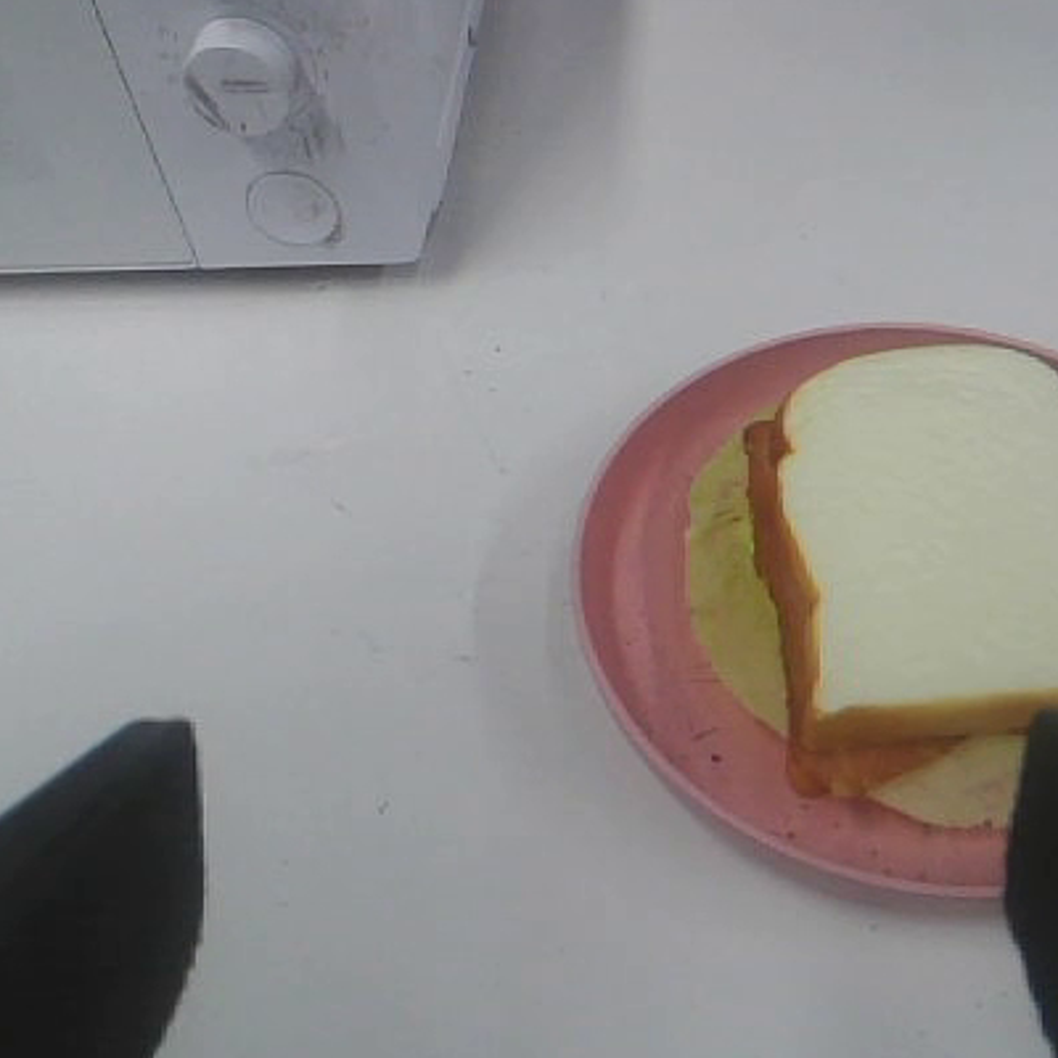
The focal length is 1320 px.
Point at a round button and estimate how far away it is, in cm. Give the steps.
Location: (292, 207)
Edge pixels: (247, 208), (337, 208)
Apparent size = 337 − 247 = 90 px
True size ≈ 3.5 cm
Distance from the camera = focal length × true size ÷ apparent size = 1320 × 3.5 ÷ 90 = 51.3 cm
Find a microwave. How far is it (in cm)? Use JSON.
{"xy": [19, 75], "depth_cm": 47.4}
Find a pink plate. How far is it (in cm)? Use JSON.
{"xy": [702, 741], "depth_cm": 39.4}
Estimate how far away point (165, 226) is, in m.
0.52
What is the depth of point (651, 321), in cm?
52.2
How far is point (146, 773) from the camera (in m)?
0.10
